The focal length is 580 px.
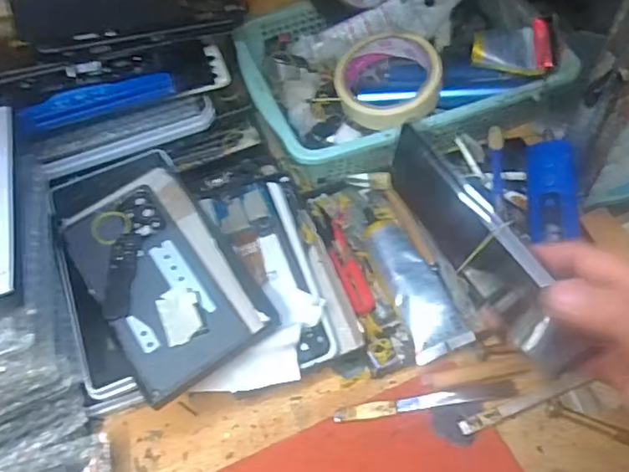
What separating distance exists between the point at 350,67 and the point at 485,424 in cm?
33.2

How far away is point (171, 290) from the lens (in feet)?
1.320

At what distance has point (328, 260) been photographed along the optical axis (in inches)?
18.12

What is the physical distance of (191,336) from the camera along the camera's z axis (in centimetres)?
38.4

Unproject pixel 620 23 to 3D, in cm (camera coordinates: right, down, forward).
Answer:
(19.8, -13.8, 37.4)

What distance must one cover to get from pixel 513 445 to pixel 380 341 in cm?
11.3

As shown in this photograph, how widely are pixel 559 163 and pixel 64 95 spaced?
0.378 meters

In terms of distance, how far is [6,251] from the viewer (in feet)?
1.044

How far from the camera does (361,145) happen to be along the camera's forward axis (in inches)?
18.03

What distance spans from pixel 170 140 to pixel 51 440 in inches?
9.81

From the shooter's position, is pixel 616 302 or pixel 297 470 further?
pixel 297 470

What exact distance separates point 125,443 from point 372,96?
0.345m

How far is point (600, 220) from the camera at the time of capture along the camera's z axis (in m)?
0.491

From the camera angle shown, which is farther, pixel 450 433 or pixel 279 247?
pixel 279 247

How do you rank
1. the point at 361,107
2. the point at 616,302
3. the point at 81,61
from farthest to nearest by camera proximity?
the point at 361,107 > the point at 81,61 > the point at 616,302

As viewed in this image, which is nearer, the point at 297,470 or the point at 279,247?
the point at 297,470

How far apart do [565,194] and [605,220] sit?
0.283 ft

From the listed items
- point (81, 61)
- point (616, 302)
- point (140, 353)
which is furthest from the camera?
point (81, 61)

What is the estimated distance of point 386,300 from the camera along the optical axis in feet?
1.474

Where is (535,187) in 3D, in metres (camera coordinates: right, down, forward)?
(0.170, -0.038, 0.444)

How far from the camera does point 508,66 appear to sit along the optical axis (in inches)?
20.33

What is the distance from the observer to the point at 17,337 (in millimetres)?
314

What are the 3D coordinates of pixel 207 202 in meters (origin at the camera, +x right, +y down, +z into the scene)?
(-0.088, -0.027, 0.475)
